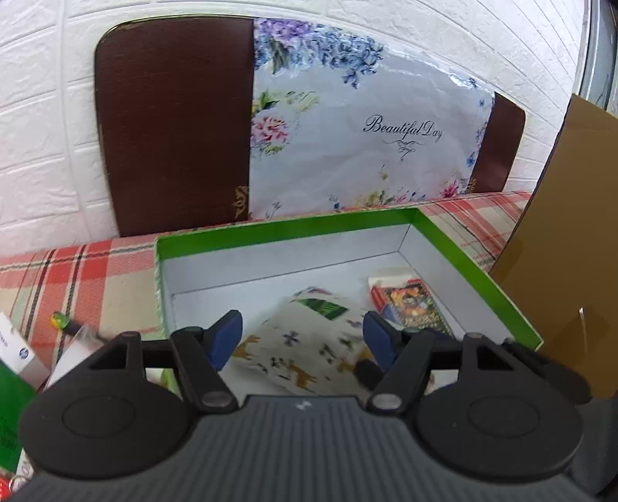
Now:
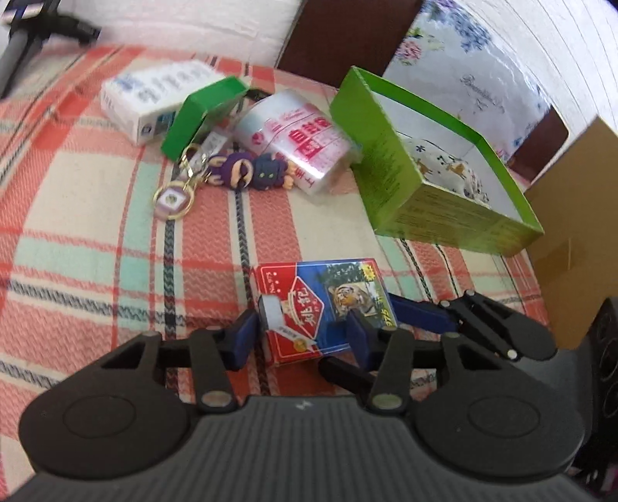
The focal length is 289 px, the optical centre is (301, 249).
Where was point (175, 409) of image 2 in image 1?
on the gripper
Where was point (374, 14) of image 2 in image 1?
[192, 108]
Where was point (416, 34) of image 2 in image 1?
[265, 102]
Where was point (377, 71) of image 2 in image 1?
[238, 181]
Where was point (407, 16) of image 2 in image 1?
[241, 84]
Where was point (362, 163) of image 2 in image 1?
hidden
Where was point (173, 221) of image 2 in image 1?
out of view
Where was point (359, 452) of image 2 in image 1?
on the gripper
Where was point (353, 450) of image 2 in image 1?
on the gripper
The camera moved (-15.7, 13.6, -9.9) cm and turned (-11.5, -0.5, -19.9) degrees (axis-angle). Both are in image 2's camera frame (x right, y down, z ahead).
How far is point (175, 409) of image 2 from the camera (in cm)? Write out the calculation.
In image 1: it moves with the camera, so can't triangulate
Depth ≈ 5.4 cm
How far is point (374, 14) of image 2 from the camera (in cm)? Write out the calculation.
In image 1: (192, 108)
Lens distortion: too large to triangulate
Depth ≈ 32.0 cm
